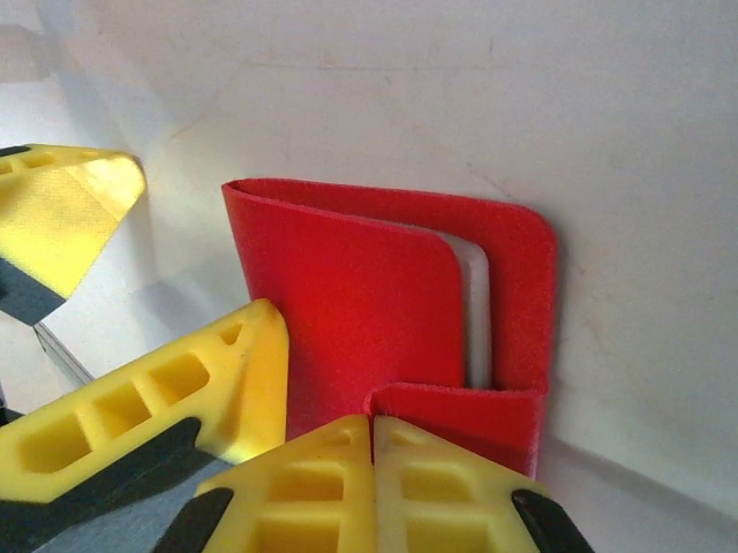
Q: which direction should the robot hand go, and how much, to face the flat folding card holder at [381, 288] straight on
A: The move is 0.1 cm right and 3.0 cm up.
Q: For this image, determine the depth of the flat folding card holder at [381, 288].
A: About 9.0 cm from the camera.
